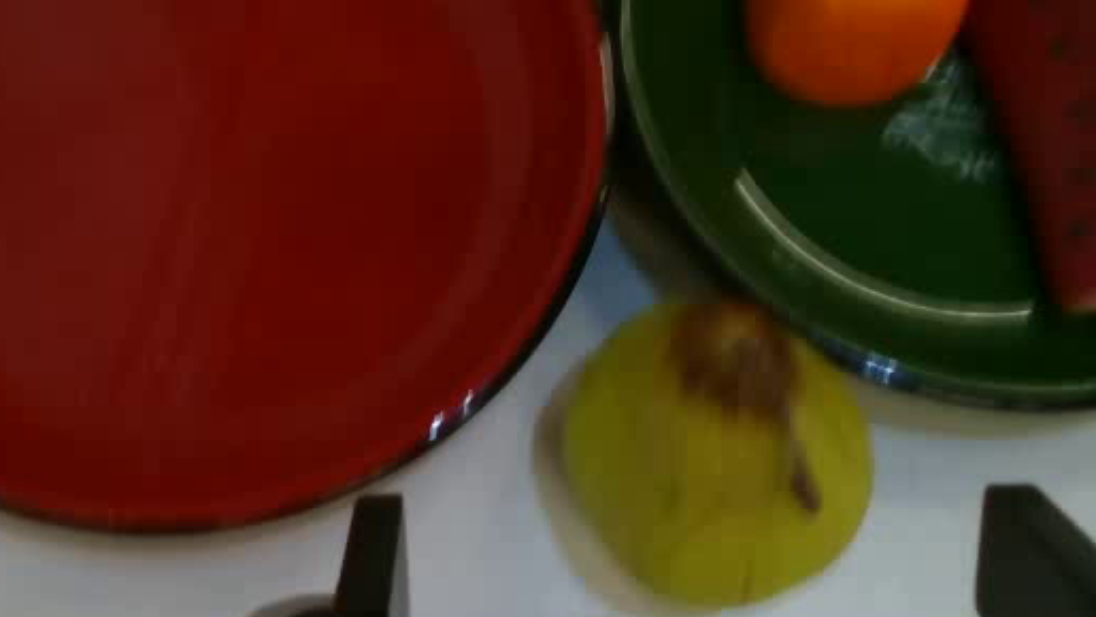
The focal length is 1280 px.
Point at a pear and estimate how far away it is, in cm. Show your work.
Position in the image: (716, 443)
Edges: (648, 314), (786, 588)
Apparent span = √((786 − 648)² + (588 − 314)²) = 307 px
True span ≈ 7.5 cm
Distance from the camera = focal length × true span / apparent span = 1280 × 7.5 / 307 = 31.3 cm
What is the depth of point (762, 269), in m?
0.37
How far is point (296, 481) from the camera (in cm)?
33.3
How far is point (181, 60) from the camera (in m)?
0.40
